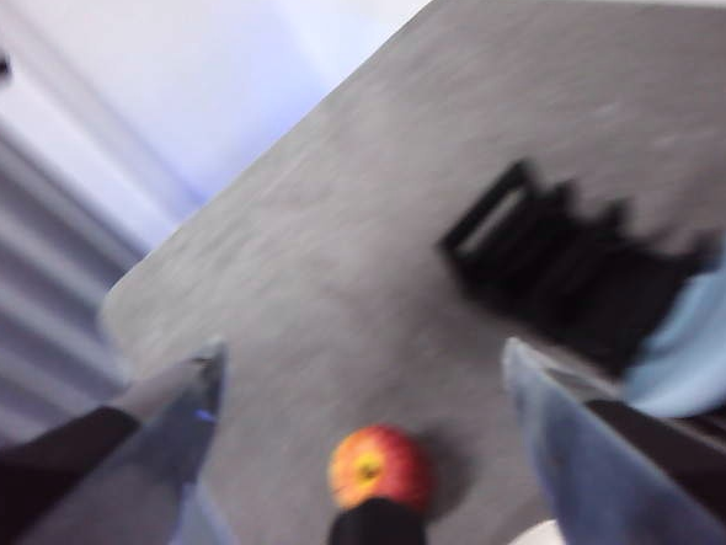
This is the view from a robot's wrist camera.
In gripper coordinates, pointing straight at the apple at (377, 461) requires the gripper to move down.
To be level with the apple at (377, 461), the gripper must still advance 0.199 m.
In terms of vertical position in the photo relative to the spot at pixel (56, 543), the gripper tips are further up.
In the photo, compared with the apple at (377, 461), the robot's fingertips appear higher.
